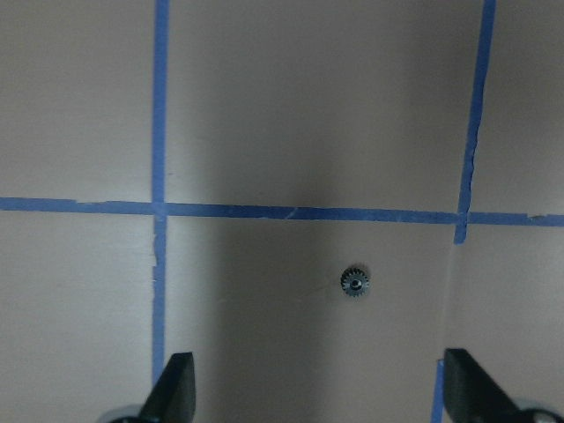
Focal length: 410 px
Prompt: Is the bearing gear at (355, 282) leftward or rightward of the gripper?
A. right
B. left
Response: A

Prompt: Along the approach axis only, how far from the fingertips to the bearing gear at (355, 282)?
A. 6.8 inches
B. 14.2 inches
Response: A

